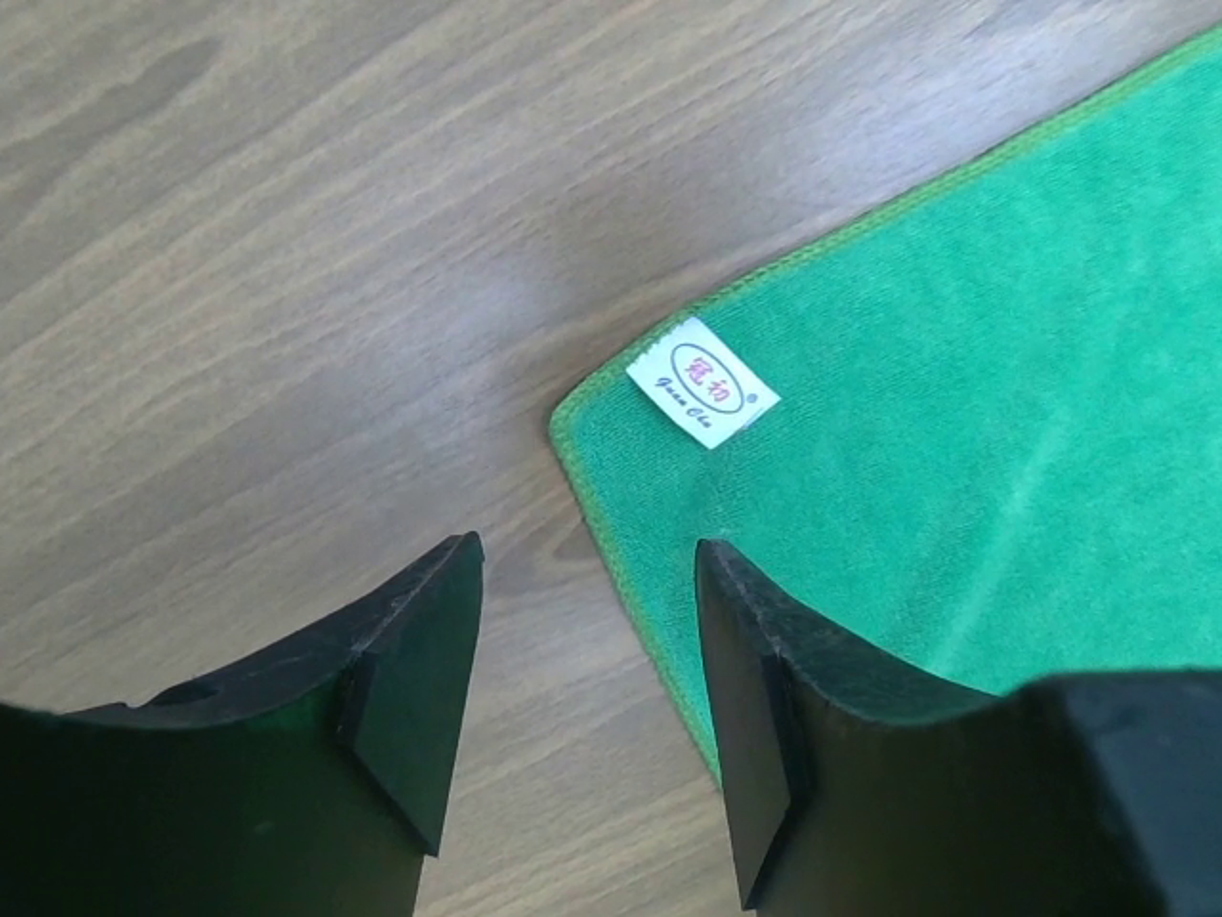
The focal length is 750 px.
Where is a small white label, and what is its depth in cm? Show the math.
Pixel: (690, 373)
Edge pixels: (657, 341), (744, 427)
Size in the image = √((744 - 657)² + (427 - 341)²) = 122 px
True size ≈ 3.4 cm
Distance from the camera = focal length × true size / size in the image = 750 × 3.4 / 122 = 20.9 cm
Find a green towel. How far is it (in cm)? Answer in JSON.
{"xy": [982, 469], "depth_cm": 22.2}
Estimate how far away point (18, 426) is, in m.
0.211
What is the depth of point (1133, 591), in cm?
23.2
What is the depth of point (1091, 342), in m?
0.215
